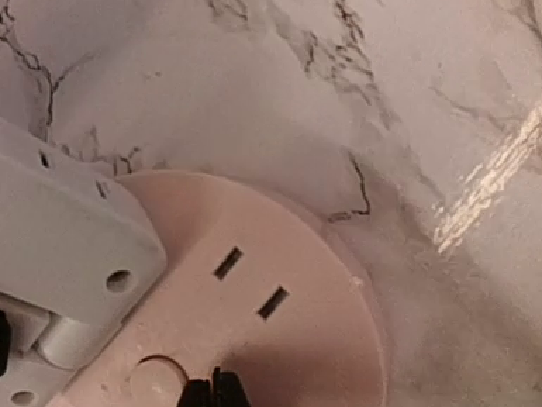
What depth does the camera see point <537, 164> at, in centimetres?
11.5
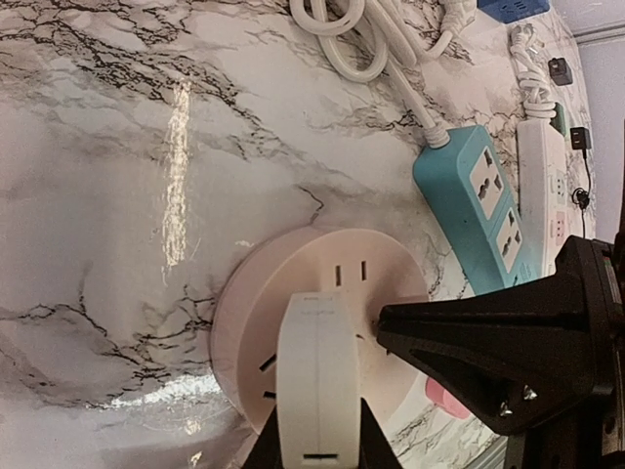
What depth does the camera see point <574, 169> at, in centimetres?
40.5
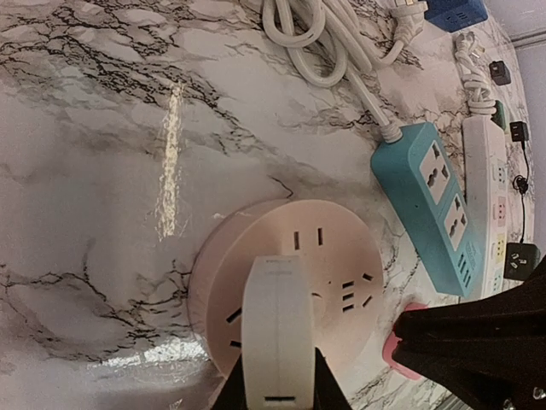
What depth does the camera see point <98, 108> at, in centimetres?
10.5
